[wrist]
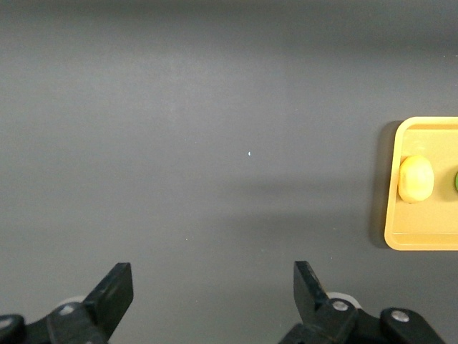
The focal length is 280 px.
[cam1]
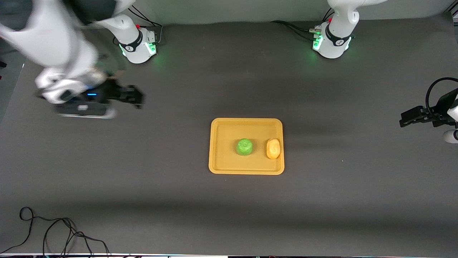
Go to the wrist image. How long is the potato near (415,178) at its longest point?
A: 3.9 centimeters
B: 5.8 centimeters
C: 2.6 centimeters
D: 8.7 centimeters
D

